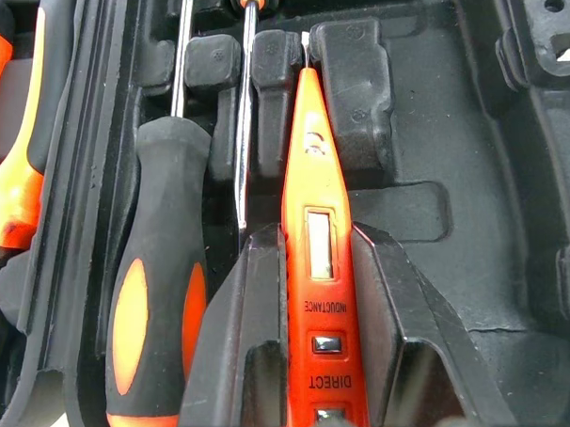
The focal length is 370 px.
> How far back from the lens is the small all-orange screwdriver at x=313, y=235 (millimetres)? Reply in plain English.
The small all-orange screwdriver at x=313, y=235 has a depth from the camera of 89 mm.
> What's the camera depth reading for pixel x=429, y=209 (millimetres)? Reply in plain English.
The image puts pixel x=429, y=209 at a depth of 118 mm.
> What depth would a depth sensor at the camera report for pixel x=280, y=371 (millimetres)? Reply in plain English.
The distance between the lens and pixel x=280, y=371 is 61 mm.
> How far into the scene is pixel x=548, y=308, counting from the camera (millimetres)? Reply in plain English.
The estimated depth of pixel x=548, y=308 from the camera is 97 mm.
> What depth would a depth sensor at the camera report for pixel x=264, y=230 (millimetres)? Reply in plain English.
Looking through the camera, pixel x=264, y=230 is about 92 mm away.
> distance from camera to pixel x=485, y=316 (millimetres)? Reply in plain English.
From the look of it, pixel x=485, y=316 is 108 mm from the camera.
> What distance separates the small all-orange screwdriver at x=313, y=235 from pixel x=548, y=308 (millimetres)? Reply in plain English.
The vector from the small all-orange screwdriver at x=313, y=235 to pixel x=548, y=308 has a length of 67 mm.
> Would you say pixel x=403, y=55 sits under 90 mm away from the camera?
no
